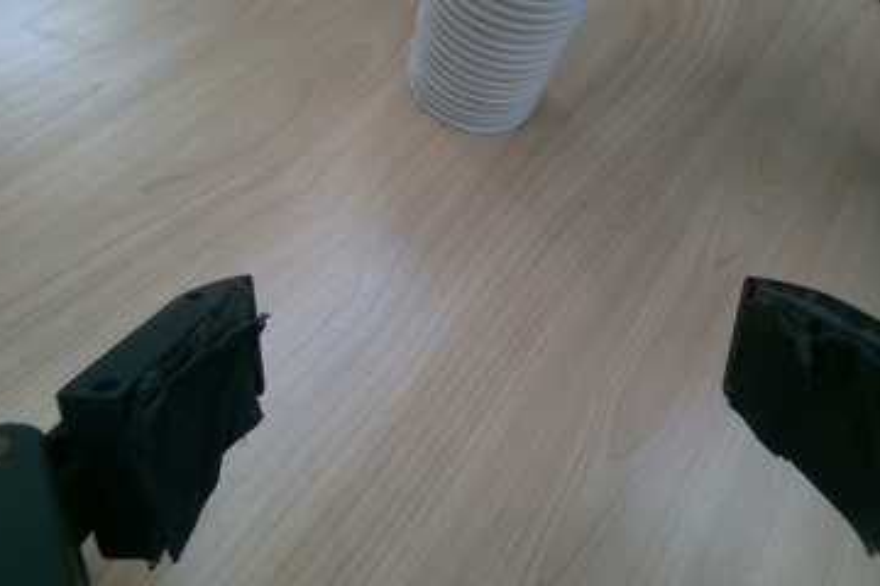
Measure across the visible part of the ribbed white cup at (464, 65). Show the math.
True size ≈ 7.3 cm
Edges: (409, 65), (553, 65)
Size in pixels = 553 - 409 = 144 px
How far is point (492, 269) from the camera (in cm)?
24.7
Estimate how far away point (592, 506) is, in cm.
21.0
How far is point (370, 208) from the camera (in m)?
0.246
